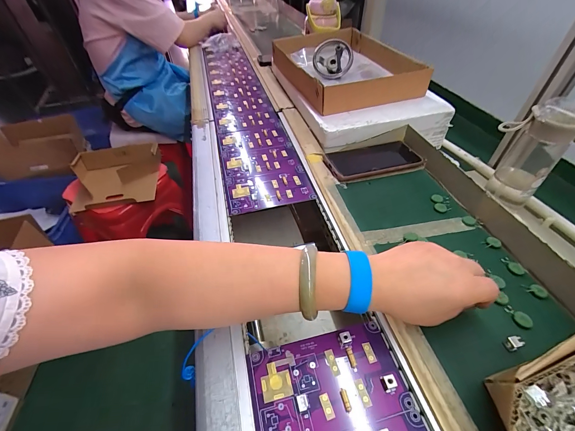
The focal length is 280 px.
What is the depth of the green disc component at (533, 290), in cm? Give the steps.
Edges: (522, 285), (547, 297)
True span ~ 3.3 cm
Span in pixels = sqrt((547 - 522)**2 + (297 - 285)**2) = 28 px
Distance from the camera = focal length * true span / span in pixels = 280 * 3.3 / 28 = 33.0 cm
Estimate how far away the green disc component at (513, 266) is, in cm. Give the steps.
Edges: (504, 257), (522, 275)
True span ~ 3.1 cm
Span in pixels = sqrt((522 - 504)**2 + (275 - 257)**2) = 25 px
Distance from the camera = focal length * true span / span in pixels = 280 * 3.1 / 25 = 34.7 cm
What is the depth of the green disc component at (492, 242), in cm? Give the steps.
Edges: (484, 240), (502, 246)
True span ~ 2.4 cm
Span in pixels = sqrt((502 - 484)**2 + (246 - 240)**2) = 19 px
Distance from the camera = focal length * true span / span in pixels = 280 * 2.4 / 19 = 35.4 cm
